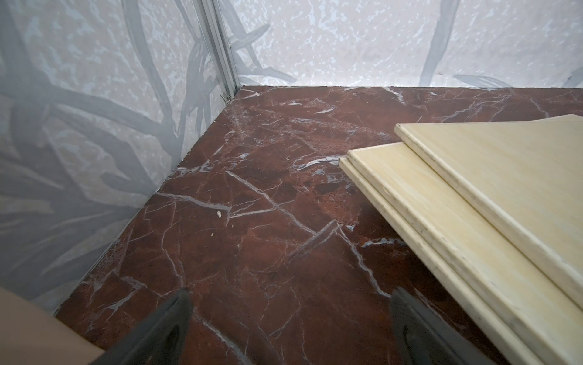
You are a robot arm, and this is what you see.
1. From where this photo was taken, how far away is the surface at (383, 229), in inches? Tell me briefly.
The surface at (383, 229) has a depth from the camera of 7.4 in.
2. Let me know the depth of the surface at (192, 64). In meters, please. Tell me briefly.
The surface at (192, 64) has a depth from the camera of 0.370 m.
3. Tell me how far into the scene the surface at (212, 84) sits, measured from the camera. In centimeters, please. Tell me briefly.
From where the picture was taken, the surface at (212, 84) is about 42.5 cm away.
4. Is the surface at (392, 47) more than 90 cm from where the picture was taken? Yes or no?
no
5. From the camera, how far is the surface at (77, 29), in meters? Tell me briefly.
Seen from the camera, the surface at (77, 29) lies at a depth of 0.219 m.
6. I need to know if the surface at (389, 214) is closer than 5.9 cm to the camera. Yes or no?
no
